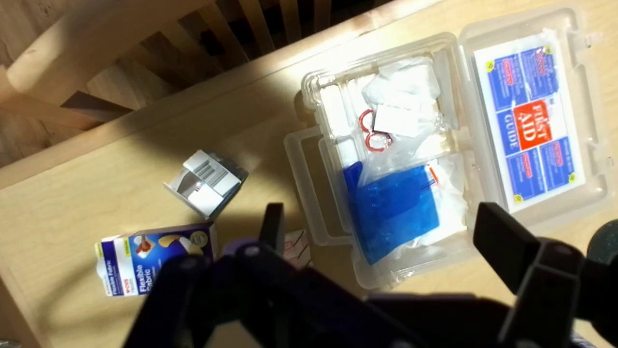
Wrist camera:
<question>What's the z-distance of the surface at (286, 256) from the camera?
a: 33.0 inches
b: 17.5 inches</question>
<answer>b</answer>
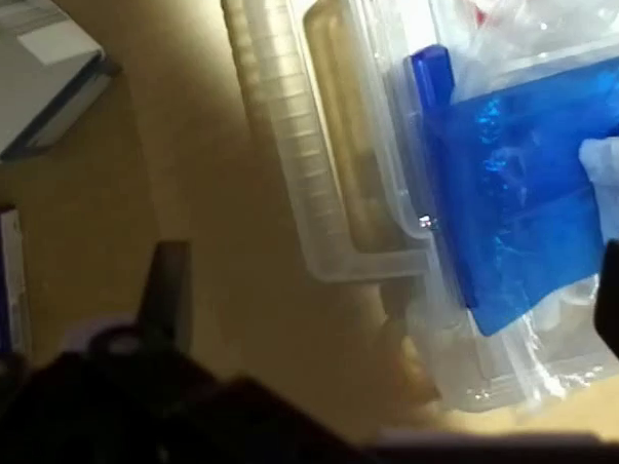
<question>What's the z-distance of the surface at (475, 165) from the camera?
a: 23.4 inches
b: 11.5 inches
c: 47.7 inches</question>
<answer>b</answer>
